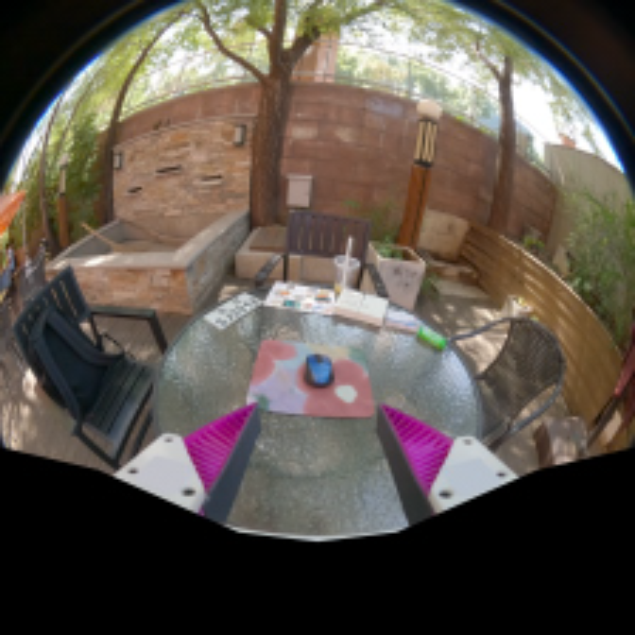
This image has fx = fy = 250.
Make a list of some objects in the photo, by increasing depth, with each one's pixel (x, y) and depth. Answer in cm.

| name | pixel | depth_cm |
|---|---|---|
| colorful mouse pad | [279, 386] | 49.8 |
| blue computer mouse | [318, 367] | 51.4 |
| green marker | [426, 335] | 67.2 |
| sticker sheet | [242, 304] | 72.4 |
| open book | [355, 304] | 74.5 |
| sticker sheet | [284, 296] | 79.1 |
| plastic cup with straw | [341, 282] | 82.0 |
| black metal chair | [307, 233] | 139.4 |
| wooden lamp post | [420, 154] | 181.1 |
| white planter | [403, 276] | 194.2 |

